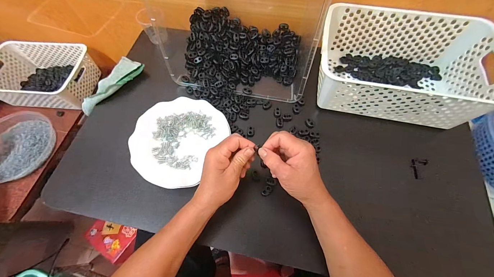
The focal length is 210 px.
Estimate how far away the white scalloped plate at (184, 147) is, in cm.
41.5
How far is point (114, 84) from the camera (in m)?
0.480
